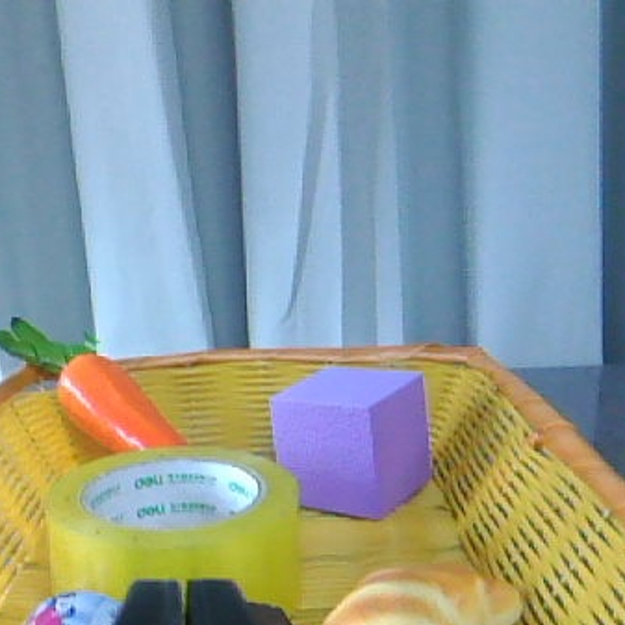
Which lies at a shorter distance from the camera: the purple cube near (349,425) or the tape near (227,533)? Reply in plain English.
The tape, I think.
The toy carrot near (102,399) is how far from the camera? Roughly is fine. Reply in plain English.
52 centimetres.
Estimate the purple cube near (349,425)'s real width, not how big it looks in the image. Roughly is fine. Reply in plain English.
Somewhere near 8 centimetres.
